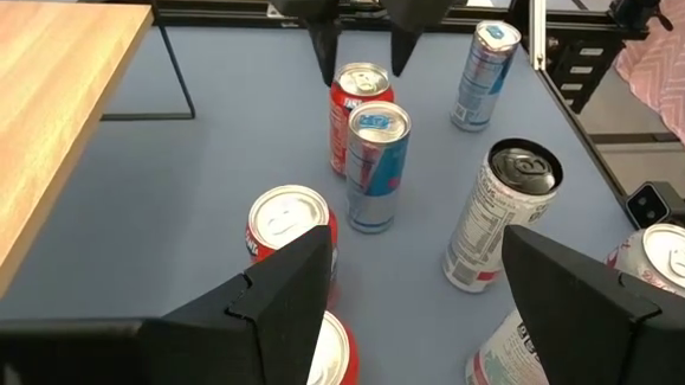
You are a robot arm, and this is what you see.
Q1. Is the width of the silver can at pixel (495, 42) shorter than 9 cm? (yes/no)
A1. yes

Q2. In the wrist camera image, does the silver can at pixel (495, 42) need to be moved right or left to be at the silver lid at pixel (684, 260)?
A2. right

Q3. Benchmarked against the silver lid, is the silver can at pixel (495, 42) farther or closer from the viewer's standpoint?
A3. farther

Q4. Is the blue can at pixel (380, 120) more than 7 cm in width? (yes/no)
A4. no

